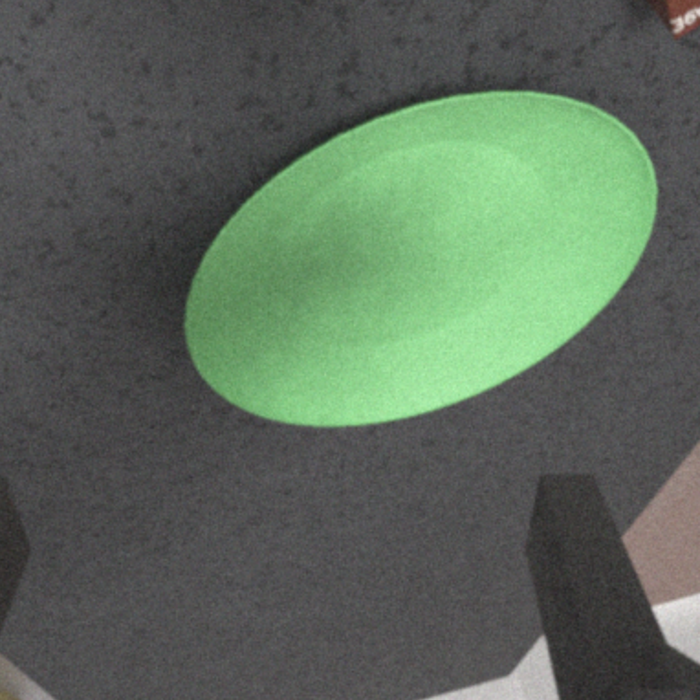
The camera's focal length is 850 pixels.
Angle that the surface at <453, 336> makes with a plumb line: 68 degrees
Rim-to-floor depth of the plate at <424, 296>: 23 millimetres
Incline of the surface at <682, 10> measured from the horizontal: 1 degree
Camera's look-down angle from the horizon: 33 degrees
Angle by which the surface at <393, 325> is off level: 0 degrees
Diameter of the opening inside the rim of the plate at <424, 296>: 211 millimetres
